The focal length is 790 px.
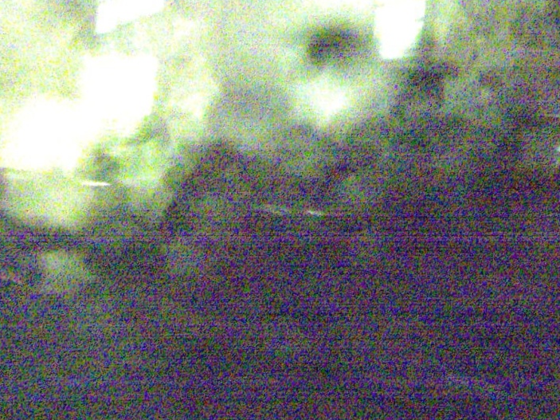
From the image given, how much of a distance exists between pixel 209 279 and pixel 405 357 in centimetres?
256

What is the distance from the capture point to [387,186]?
6959 millimetres

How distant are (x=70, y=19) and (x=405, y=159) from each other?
18.6 m

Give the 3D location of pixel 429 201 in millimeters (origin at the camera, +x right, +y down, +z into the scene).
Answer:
(1318, -73, 6794)

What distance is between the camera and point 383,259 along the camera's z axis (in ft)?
22.7

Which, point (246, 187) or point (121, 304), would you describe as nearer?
point (246, 187)

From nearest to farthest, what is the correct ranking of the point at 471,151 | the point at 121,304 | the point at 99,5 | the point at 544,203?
the point at 544,203, the point at 471,151, the point at 121,304, the point at 99,5

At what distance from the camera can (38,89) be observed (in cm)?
2310

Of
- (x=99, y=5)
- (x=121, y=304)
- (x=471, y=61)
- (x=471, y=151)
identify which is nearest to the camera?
(x=471, y=151)

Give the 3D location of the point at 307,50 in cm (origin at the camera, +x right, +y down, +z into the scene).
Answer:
(70, -367, 1893)

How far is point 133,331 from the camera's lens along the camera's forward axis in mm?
8159

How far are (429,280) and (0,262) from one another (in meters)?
5.78

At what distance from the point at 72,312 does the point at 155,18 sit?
10.2 m

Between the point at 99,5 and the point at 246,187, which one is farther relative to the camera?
the point at 99,5

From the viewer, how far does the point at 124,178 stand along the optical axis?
15.5m

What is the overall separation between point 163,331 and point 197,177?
1.57 metres

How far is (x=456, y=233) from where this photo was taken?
7.27 m

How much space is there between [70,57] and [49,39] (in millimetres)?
719

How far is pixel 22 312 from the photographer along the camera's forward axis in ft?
27.9

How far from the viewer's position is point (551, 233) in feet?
20.4

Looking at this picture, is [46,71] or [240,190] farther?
[46,71]

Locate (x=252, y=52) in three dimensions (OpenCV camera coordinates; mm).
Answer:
(-590, -3487, 18255)

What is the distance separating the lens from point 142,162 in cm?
1540
